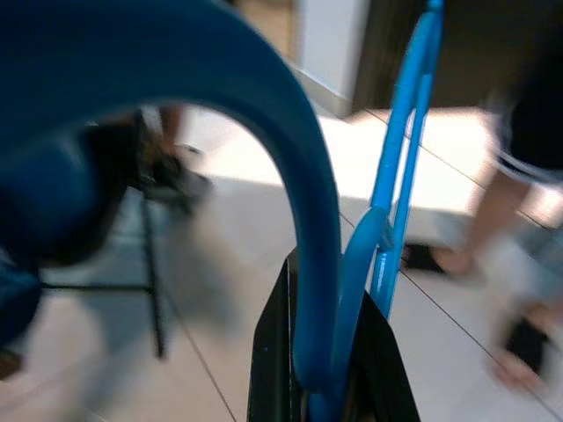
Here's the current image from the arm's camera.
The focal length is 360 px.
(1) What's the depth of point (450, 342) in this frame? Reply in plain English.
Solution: In camera coordinates, point (450, 342) has a depth of 89.7 cm.
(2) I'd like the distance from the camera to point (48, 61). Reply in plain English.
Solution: In this image, the depth of point (48, 61) is roughly 4.4 cm.
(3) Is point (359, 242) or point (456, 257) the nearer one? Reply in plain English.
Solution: Of point (456, 257) and point (359, 242), the one nearer the lens is point (359, 242).
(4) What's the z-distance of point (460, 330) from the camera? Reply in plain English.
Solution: Point (460, 330) is at a depth of 91.9 cm.
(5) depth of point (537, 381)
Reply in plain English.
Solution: The camera sees point (537, 381) at a depth of 83.8 cm.
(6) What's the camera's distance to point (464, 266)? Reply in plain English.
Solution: Point (464, 266) sits 97.5 cm from the camera.
